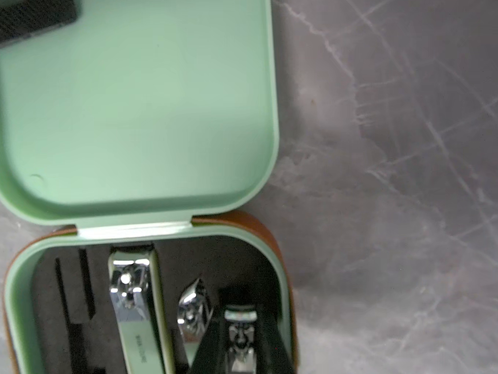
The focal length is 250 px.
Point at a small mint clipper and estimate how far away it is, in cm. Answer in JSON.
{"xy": [136, 289], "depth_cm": 9.5}
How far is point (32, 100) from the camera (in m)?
0.09
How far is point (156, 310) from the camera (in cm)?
9.9
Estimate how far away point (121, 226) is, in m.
0.09
